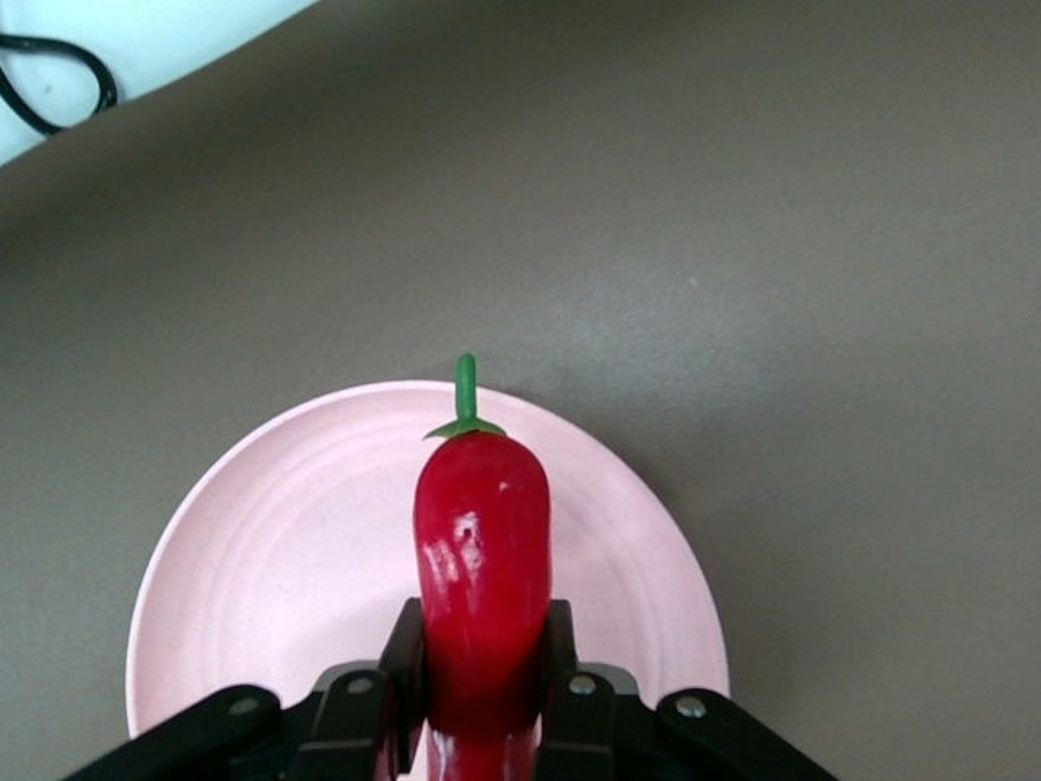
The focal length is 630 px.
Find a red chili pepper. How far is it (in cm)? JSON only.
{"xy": [482, 570], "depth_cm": 12.9}
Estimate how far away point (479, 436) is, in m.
0.142
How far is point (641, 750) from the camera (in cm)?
10.6
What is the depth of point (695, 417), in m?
0.220
